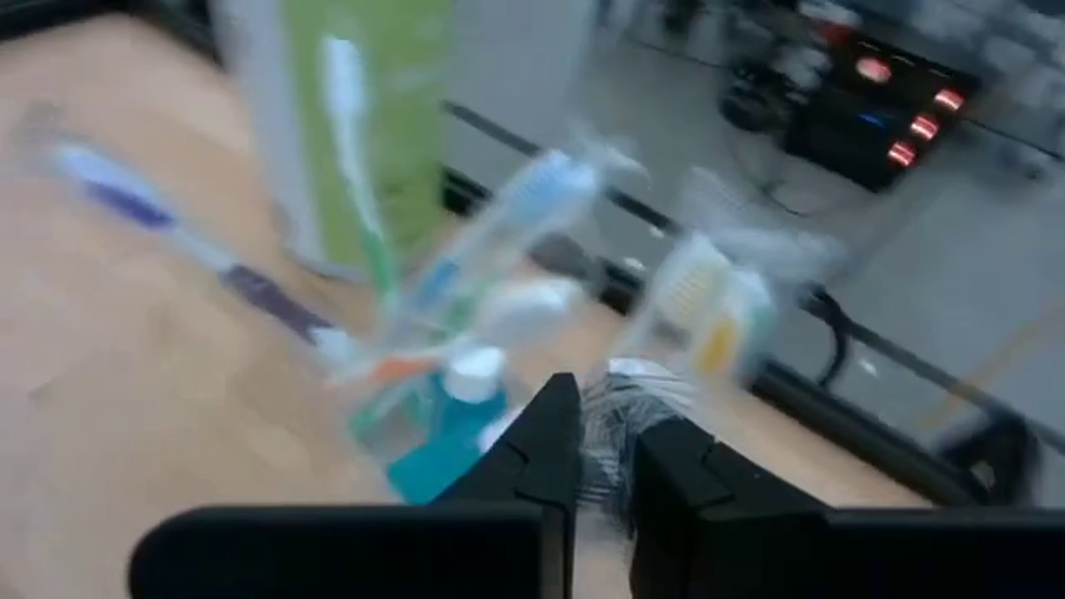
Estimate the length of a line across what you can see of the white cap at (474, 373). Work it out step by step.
Real span: about 2.0 cm
Endpoints: (474, 350), (474, 401)
Span in pixels = 401 - 350 = 51 px
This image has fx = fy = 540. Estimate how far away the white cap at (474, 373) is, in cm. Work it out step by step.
Depth = focal length * real span / span in pixels = 540 * 2.0 / 51 = 21.2 cm
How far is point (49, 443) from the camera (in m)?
0.253
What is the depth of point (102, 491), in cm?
24.5
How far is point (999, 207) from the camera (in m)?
2.283
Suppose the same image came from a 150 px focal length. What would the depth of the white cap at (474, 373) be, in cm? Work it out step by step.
Depth = focal length * real span / span in pixels = 150 * 2.0 / 51 = 5.9 cm
